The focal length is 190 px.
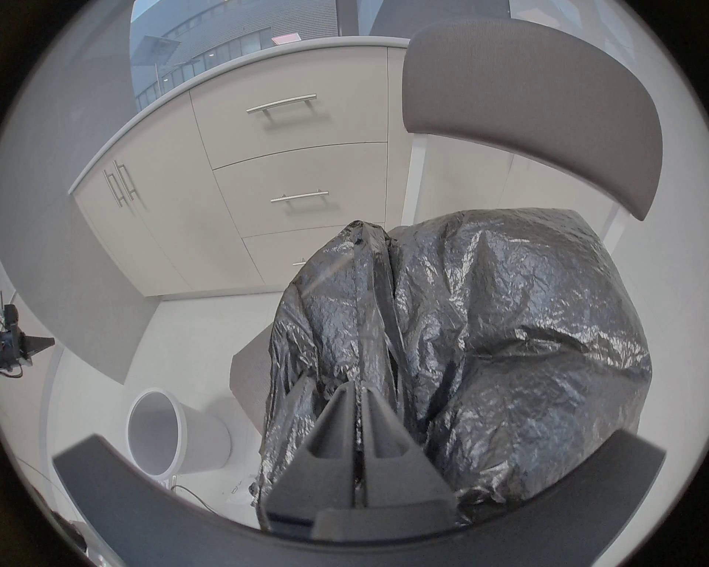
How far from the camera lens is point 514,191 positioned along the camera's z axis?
0.460m

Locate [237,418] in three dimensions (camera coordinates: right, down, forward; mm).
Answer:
(-371, 426, 471)

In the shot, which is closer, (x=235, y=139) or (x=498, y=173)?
(x=235, y=139)

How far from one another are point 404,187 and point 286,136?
1.050ft

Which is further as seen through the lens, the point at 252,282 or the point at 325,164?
the point at 252,282

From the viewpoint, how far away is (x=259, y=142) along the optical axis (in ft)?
1.158

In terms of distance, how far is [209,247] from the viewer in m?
0.552

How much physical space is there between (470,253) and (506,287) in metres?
0.056

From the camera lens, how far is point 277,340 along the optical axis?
14.6 centimetres

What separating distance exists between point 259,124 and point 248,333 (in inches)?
27.44

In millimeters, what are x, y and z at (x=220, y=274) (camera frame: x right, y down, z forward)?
(-522, -37, 649)

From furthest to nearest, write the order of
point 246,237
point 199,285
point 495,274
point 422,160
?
1. point 199,285
2. point 246,237
3. point 422,160
4. point 495,274

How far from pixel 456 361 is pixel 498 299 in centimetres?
6.6

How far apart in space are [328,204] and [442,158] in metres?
0.324

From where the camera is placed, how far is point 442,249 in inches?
7.89

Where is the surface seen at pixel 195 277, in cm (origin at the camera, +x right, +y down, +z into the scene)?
(-65.2, -2.8, 64.5)

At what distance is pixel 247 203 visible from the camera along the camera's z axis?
46.5cm

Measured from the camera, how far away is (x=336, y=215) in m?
0.520

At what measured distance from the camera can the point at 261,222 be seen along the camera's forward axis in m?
0.515

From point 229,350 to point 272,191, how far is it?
23.55 inches

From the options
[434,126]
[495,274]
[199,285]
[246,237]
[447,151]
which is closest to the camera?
[495,274]

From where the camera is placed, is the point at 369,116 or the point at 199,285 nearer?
the point at 369,116

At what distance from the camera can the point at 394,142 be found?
380mm
